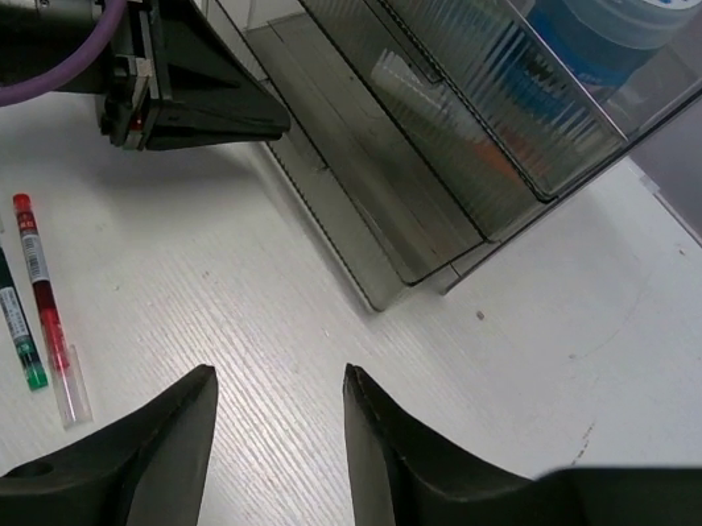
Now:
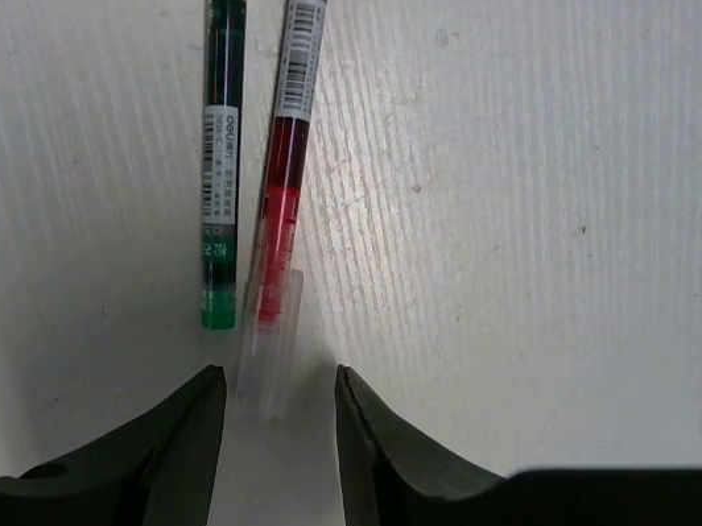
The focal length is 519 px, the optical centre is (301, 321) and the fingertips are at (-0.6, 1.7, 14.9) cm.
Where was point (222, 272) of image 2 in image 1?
[30, 357]
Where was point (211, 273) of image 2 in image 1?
[26, 360]
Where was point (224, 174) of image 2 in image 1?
[15, 315]
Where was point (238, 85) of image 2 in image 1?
[9, 277]
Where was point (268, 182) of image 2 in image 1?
[40, 311]
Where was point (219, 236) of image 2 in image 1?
[22, 341]
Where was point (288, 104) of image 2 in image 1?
[35, 276]
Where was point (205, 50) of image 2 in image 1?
out of view
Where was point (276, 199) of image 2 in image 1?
[45, 315]
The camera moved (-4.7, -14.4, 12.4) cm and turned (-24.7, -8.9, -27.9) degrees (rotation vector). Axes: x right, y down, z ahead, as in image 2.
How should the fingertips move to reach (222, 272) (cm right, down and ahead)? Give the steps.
In image 1: (30, 357)
Lens distortion: small
Corrected for the turn = (30, 357) rotated by (24.7, 8.9, 27.9) degrees = (170, 15)
Disparity in y = 15 - 272 = -257 px
Pixels from centre = 15 - 321 = -306 px
Depth = (focal length * move down - pixels from centre * move ahead) / disparity = (519 * (-14.4) - (-306) * 12.4) / (-257) = (-7473.6 - (-3794.4)) / (-257) = -3679.2 / (-257) = 14.3 cm
Right of the camera = (x - centre x) * depth / focal length = (222 - 301) * 14.3 / 519 = -2.2 cm
Down from the camera = (y - centre y) * depth / focal length = (272 - 321) * 14.3 / 519 = -1.4 cm
From the fingertips = (right, down, depth) - fingertips = (-2.2, -1.4, 14.3) - (-0.6, 1.7, 14.9) = (-1.6, -3.1, -0.6) cm
Between the fingers? no
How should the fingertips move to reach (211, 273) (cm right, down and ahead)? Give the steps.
In image 1: (26, 360)
Lens distortion: small
Corrected for the turn = (26, 360) rotated by (24.7, 8.9, 27.9) degrees = (165, 17)
Disparity in y = 17 - 273 = -256 px
Pixels from centre = 17 - 321 = -304 px
Depth = (focal length * move down - pixels from centre * move ahead) / disparity = (519 * (-14.4) - (-304) * 12.4) / (-256) = (-7473.6 - (-3769.6)) / (-256) = -3704 / (-256) = 14.5 cm
Right of the camera = (x - centre x) * depth / focal length = (211 - 301) * 14.5 / 519 = -2.5 cm
Down from the camera = (y - centre y) * depth / focal length = (273 - 321) * 14.5 / 519 = -1.3 cm
From the fingertips = (right, down, depth) - fingertips = (-2.5, -1.3, 14.5) - (-0.6, 1.7, 14.9) = (-1.9, -3.0, -0.4) cm
Between the fingers? no
